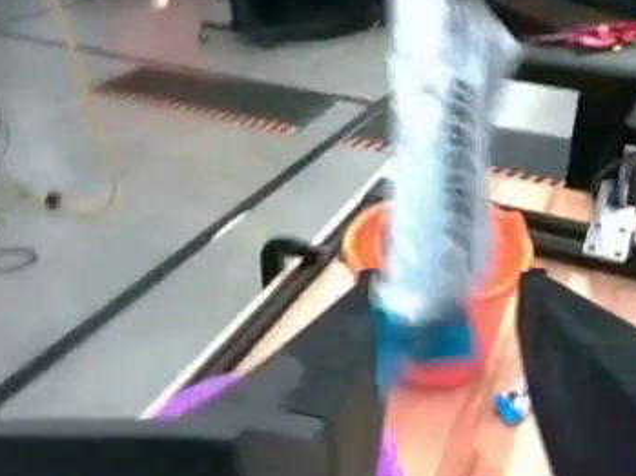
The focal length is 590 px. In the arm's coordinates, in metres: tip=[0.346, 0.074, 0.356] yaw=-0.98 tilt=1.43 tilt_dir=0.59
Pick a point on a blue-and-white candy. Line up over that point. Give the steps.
Blue-and-white candy: pixel (434, 134)
Where the gripper would land: (456, 296)
Offset right in the image ≈ -0.005 m
Offset up in the image ≈ 0.003 m
Image right, in the arm's axes = (cos(yaw), sin(yaw)) = (cos(-0.98), sin(-0.98)) = (0.557, -0.830)
Image up, in the arm's axes = (-sin(yaw), cos(yaw)) = (0.830, 0.557)
Move = offset right * image right + offset up * image up = -0.005 * (0.557, -0.830) + 0.003 * (0.830, 0.557) = (0.000, 0.006) m
New position = tip + move = (0.346, 0.074) + (0.000, 0.006) = (0.346, 0.080) m
Distance to move = sqrt(0.000^2 + 0.006^2) = 0.006 m
Lined up before the move (within 0.02 m)? 0.006 < 0.02, so yes
